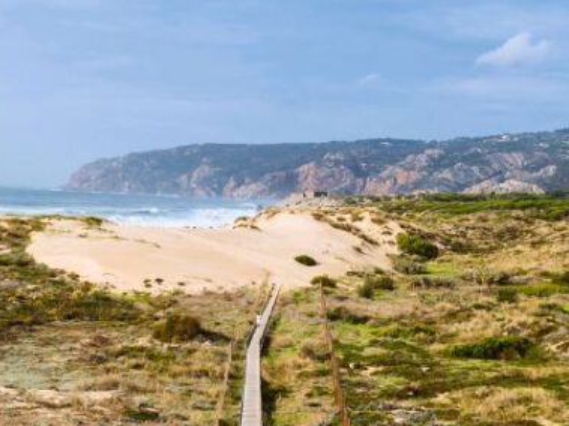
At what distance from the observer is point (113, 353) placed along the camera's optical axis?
129 ft

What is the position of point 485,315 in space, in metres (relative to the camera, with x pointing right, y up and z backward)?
(10.93, -5.62, -47.81)

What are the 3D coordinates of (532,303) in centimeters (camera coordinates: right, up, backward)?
(1466, -542, -5206)

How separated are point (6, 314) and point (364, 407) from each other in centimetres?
2578

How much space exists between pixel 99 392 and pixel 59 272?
3699 cm

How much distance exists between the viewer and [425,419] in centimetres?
2680

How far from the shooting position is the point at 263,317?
171 feet

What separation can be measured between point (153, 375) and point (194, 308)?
2116cm

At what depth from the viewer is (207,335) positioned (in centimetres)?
4492

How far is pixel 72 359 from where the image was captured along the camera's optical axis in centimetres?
3752

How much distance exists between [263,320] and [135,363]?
46.2 feet

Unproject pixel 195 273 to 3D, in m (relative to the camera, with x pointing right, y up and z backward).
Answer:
(-6.82, -4.86, -69.97)

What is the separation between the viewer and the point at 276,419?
30.0 meters

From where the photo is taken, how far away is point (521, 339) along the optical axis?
3983 centimetres

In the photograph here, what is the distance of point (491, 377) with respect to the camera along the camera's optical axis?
33.0m

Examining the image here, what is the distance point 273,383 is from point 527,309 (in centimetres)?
1960

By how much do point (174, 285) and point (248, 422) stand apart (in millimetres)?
38574

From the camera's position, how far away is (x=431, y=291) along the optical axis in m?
62.5
